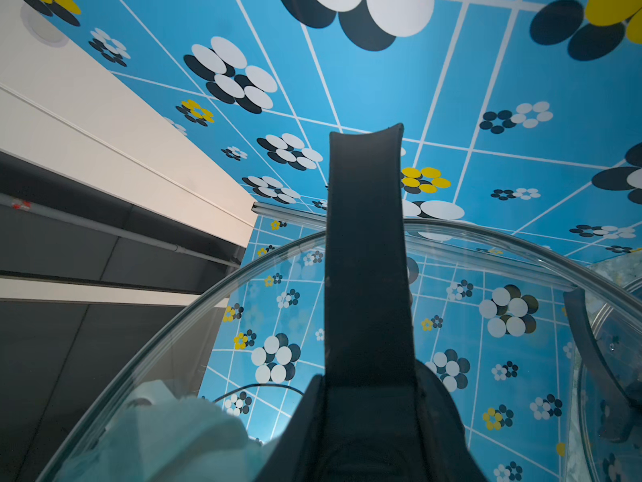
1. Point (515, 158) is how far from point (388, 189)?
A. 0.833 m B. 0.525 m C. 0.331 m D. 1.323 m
C. 0.331 m
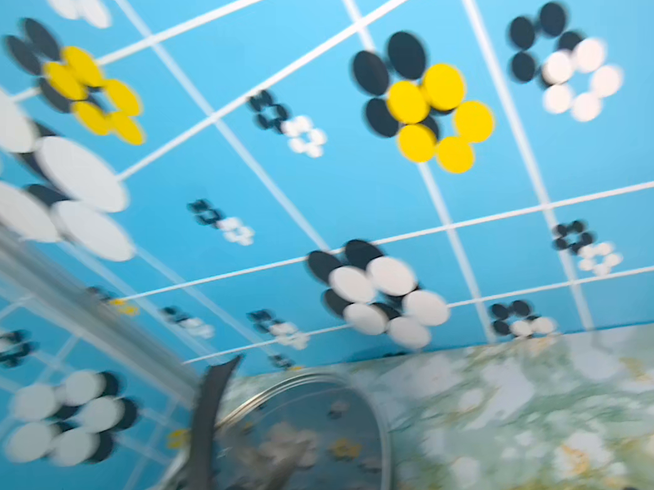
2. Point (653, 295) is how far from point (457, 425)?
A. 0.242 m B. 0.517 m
A. 0.242 m
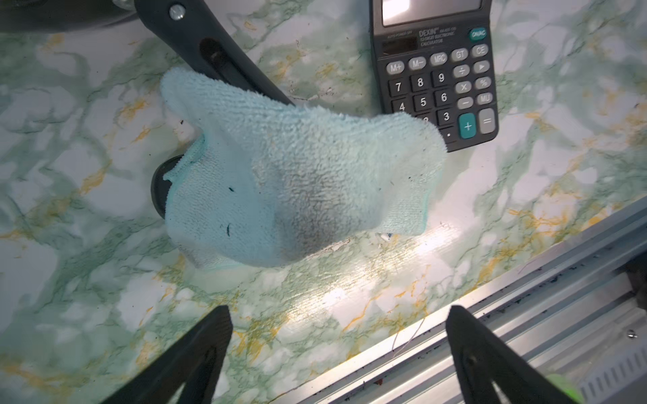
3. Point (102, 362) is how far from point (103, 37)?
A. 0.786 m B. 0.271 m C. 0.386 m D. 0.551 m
B. 0.271 m
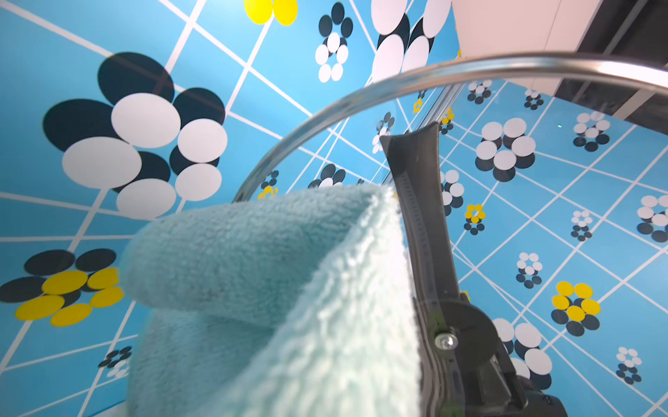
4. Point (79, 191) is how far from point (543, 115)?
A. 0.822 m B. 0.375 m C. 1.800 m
A. 0.822 m
